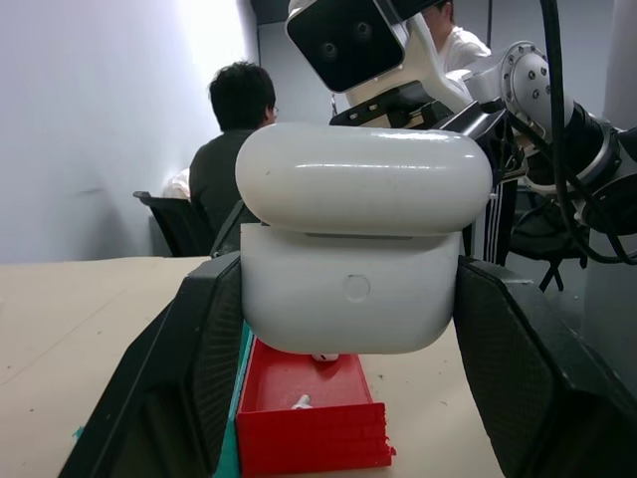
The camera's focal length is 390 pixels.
depth at the case at (348, 288): 88 mm
the spot at (534, 290) distance from lens: 74 mm
measured depth of the spot at (449, 233): 87 mm
measured depth of the spot at (311, 147): 81 mm
viewer distance to the spot at (327, 249): 88 mm
the spot at (280, 430) camera distance: 195 mm
